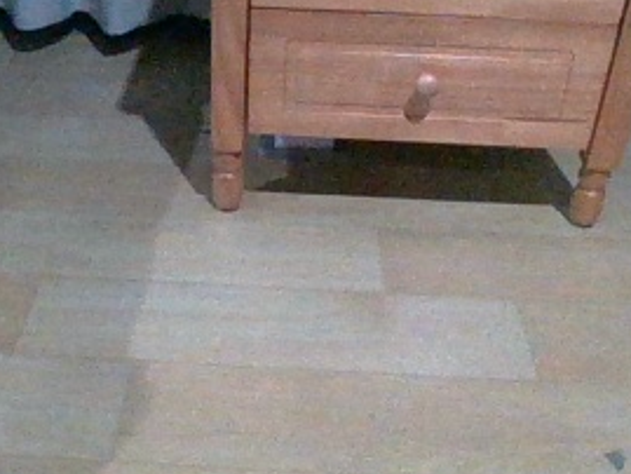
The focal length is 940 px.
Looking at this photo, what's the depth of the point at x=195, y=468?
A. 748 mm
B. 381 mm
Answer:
A
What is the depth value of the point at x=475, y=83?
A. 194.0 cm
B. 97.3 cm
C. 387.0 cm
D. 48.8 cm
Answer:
B
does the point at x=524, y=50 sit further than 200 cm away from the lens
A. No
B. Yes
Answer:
A
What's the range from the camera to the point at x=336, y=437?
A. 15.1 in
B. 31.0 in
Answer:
B
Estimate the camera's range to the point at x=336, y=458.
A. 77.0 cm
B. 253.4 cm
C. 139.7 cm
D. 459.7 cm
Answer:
A
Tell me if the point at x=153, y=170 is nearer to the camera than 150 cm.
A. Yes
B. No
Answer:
A
